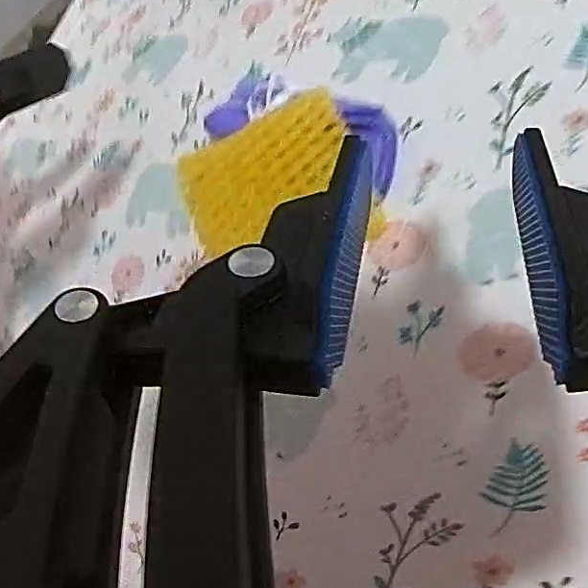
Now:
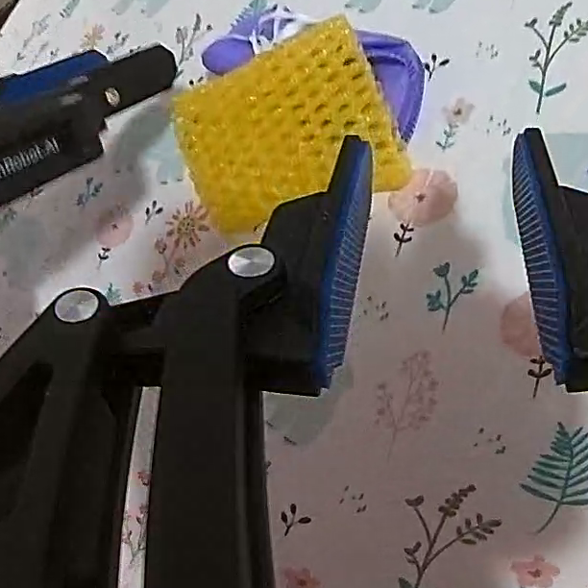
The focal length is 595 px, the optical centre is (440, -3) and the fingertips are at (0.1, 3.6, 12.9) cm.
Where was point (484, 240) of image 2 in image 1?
[449, 280]
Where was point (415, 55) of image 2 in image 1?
[390, 120]
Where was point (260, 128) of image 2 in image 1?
[255, 185]
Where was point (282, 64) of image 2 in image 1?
[272, 130]
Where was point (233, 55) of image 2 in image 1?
[231, 121]
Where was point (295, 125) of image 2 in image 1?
[285, 182]
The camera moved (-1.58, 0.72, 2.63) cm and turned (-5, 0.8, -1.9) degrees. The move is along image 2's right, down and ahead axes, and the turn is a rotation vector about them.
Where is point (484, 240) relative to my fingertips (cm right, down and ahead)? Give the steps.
Match in image 1: (449, 280)
Lens distortion: noticeable, but triangulation still works here
Corrected for the turn = (449, 280) rotated by (5, -0.8, 1.9) degrees = (432, 219)
Shift in x = 432 - 484 = -52 px
Pixels from centre = 432 - 440 = -8 px
Depth = (focal length × move right - pixels from centre × move ahead) / shift = (595 × (-1.58) - (-8) × 2.63) / (-52) = (-940.1 - (-21.04)) / (-52) = -919.06 / (-52) = 17.7 cm
Right of the camera ≈ 1.4 cm
Down from the camera ≈ 7.7 cm
From the fingertips = (right, down, depth) - fingertips = (1.4, 7.7, 17.7) - (0.1, 3.6, 12.9) = (1.3, 4.1, 4.8) cm
Between the fingers? no
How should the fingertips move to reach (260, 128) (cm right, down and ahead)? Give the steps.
Match in image 1: (255, 185)
Lens distortion: too large to triangulate
Estimated depth ≈ 18.3 cm
Right of the camera ≈ -5.8 cm
Down from the camera ≈ 4.2 cm
From the fingertips = (right, down, depth) - fingertips = (-5.8, 4.2, 18.3) - (0.1, 3.6, 12.9) = (-5.9, 0.6, 5.4) cm
Between the fingers? no
